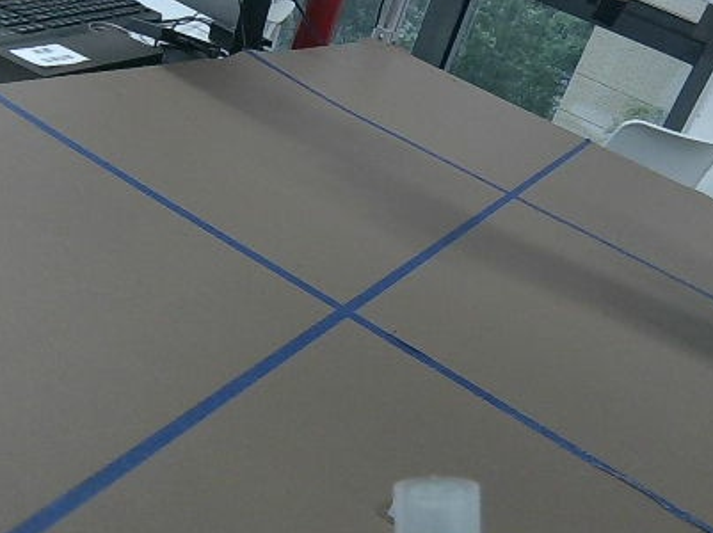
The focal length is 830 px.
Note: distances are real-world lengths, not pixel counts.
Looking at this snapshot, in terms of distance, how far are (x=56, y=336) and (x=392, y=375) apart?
215mm

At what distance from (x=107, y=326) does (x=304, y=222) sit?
9.52 inches

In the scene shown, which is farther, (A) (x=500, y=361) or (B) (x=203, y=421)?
(A) (x=500, y=361)

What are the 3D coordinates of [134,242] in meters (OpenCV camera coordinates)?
(-0.160, -0.018, 0.600)

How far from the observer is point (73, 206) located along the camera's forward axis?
615 millimetres

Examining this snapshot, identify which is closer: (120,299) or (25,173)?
(120,299)

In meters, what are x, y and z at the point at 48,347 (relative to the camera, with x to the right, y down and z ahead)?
(-0.174, 0.046, 0.478)

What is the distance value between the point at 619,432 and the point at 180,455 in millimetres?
322

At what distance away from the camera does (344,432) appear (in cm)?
49.8

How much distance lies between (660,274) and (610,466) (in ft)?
1.258

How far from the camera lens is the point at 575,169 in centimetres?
111.3

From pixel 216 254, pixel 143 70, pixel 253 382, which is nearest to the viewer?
pixel 253 382

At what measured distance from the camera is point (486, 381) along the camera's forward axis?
1.951ft

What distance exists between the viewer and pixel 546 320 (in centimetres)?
70.7

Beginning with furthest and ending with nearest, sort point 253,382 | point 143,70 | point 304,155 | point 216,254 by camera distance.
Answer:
1. point 143,70
2. point 304,155
3. point 216,254
4. point 253,382

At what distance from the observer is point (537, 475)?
0.524 meters

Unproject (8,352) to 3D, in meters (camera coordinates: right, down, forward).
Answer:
(-0.191, 0.047, 0.463)

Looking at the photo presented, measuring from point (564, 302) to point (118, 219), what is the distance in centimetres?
39.3

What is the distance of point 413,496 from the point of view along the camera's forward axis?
0.513 ft

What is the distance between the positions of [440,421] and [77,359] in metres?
0.225

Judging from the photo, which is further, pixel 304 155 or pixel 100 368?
pixel 304 155

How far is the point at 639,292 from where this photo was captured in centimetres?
82.6

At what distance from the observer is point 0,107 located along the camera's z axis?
2.336 feet
